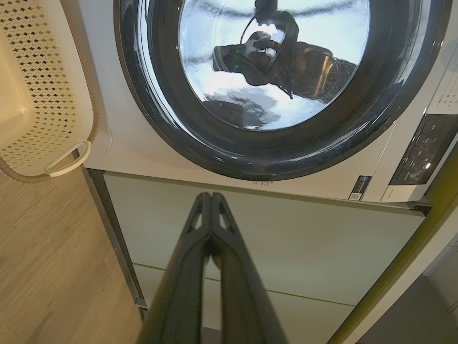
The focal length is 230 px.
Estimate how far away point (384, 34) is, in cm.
33.5
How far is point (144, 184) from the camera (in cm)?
61.6
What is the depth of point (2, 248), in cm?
45.6
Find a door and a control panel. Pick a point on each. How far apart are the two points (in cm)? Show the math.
Door: pixel (174, 120), depth ≈ 45.1 cm
Control panel: pixel (427, 148), depth ≈ 41.2 cm
Difference across the image ≈ 46.9 cm
Depth difference = 45.1 - 41.2 = 3.9 cm
Total distance = √(difference across the image² + depth difference²) = √(46.9² + 3.9²) = 47.1 cm
